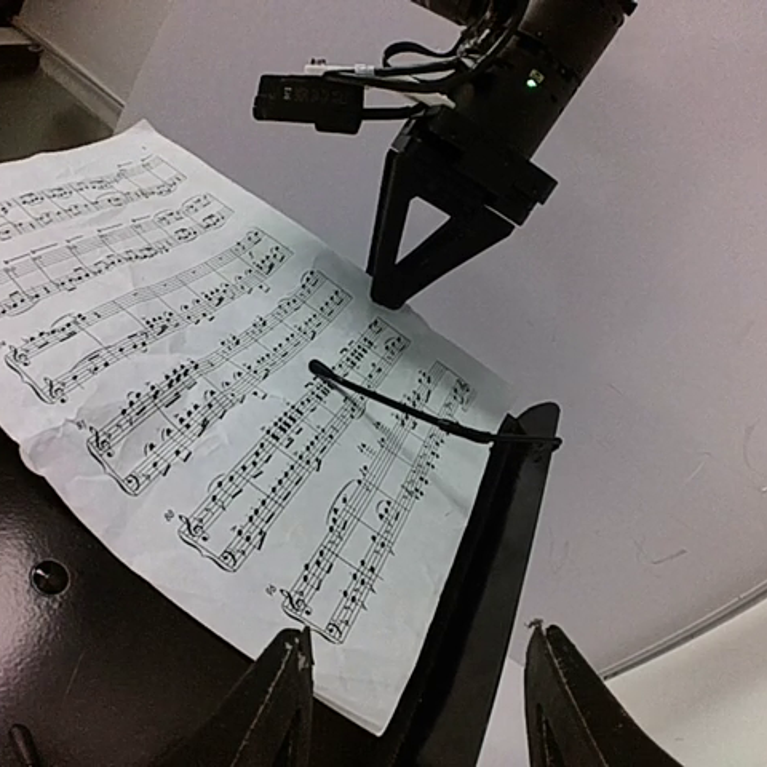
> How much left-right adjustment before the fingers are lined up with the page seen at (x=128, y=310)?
left 119 millimeters
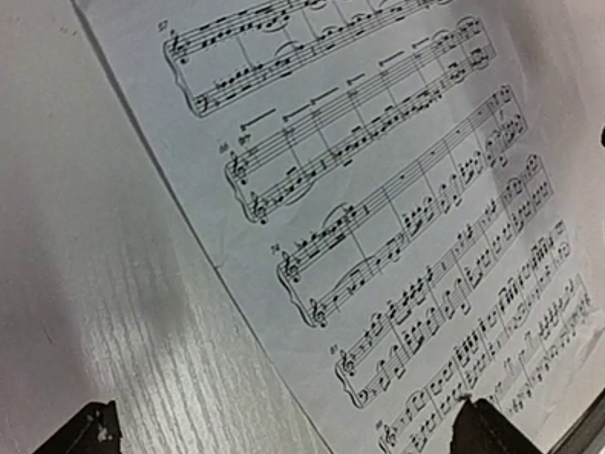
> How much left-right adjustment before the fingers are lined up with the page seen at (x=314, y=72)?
right 10 millimeters
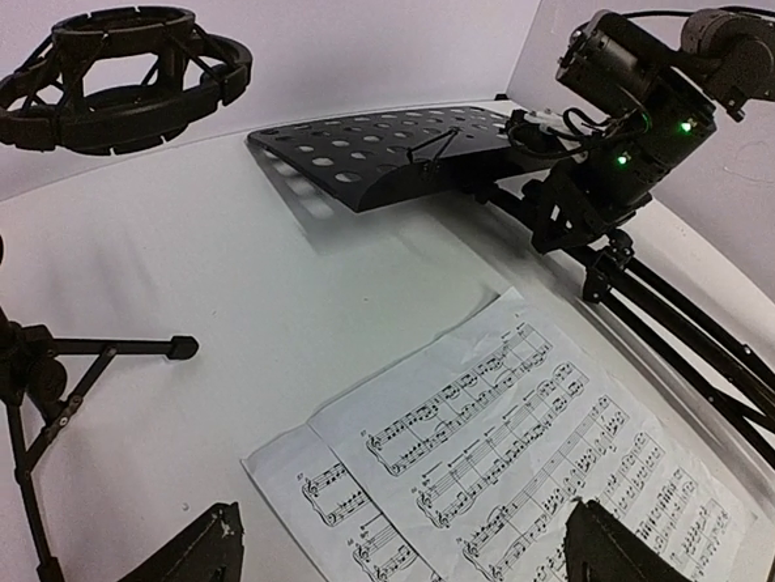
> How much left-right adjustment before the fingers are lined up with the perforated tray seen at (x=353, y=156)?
left 50 millimeters
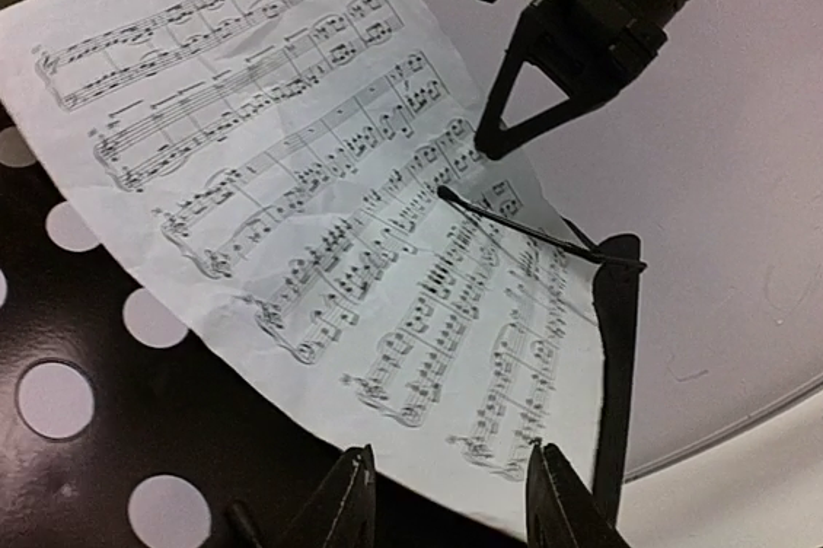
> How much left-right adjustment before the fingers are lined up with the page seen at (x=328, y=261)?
left 45 millimeters
